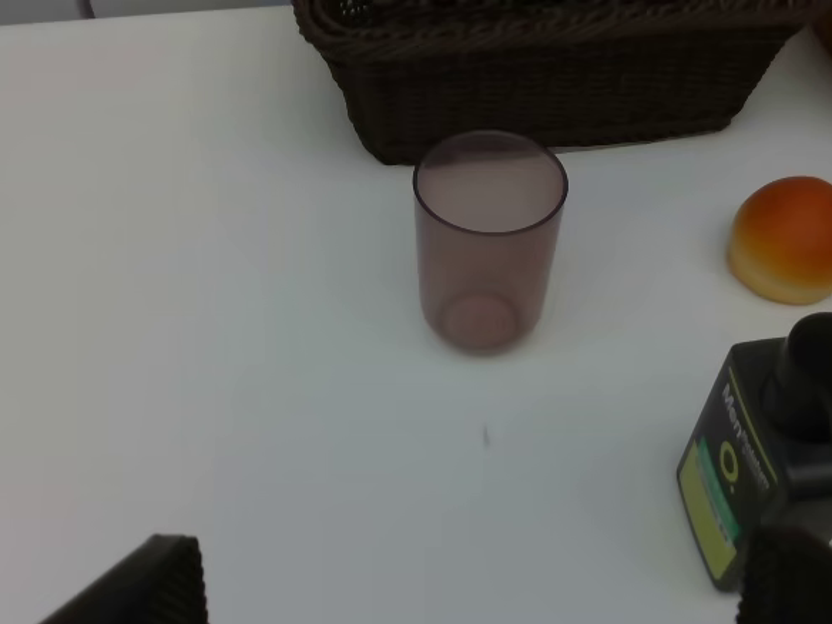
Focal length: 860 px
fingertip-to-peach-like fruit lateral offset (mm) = right 170
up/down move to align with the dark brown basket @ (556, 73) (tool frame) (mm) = up 27
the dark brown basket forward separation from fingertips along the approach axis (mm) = 389
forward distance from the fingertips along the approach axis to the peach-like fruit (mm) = 313
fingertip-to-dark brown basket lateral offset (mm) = right 57
